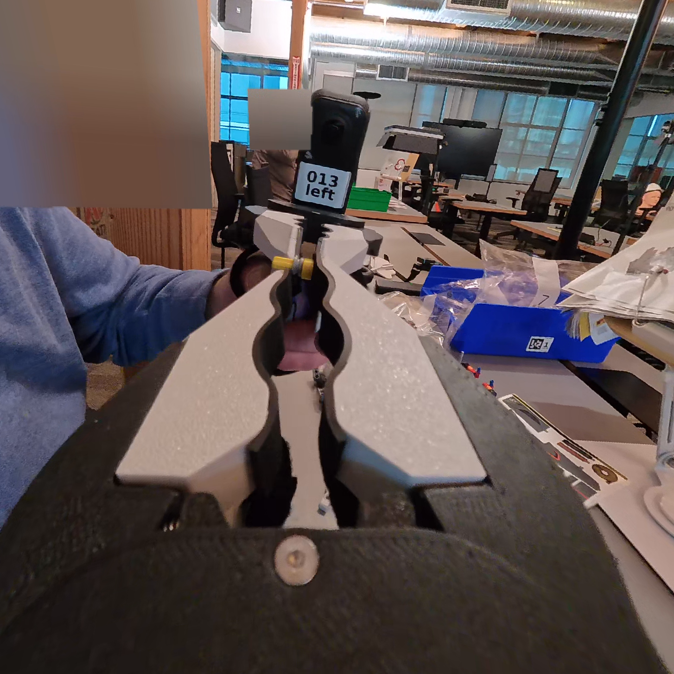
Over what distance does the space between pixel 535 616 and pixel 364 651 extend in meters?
0.021

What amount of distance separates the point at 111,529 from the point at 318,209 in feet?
0.888

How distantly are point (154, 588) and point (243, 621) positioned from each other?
1.2cm

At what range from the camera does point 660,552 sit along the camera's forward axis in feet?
1.277

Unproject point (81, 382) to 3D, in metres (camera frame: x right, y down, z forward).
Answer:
(-0.253, 0.041, 0.349)

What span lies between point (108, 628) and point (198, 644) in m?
0.011

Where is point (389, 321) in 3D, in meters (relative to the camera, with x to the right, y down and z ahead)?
(0.013, -0.005, 0.102)

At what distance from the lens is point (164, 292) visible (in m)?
0.368

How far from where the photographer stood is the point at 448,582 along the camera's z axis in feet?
0.173

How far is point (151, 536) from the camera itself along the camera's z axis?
0.053 metres

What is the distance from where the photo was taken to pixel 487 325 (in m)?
0.659

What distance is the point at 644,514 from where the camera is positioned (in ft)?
1.399

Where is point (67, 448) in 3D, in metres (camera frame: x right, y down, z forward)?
(-0.049, 0.019, 0.066)

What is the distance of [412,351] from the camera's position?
0.094m

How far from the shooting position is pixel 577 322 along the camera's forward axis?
21.57 inches

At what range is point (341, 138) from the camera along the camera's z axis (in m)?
0.253
